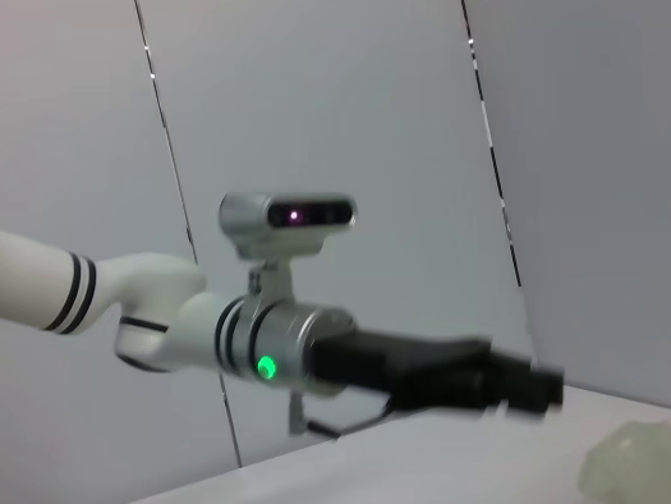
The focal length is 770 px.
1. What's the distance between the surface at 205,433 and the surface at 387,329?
About 25.4 centimetres.
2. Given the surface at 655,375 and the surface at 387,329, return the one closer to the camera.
The surface at 655,375.
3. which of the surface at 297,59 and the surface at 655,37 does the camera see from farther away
The surface at 297,59.
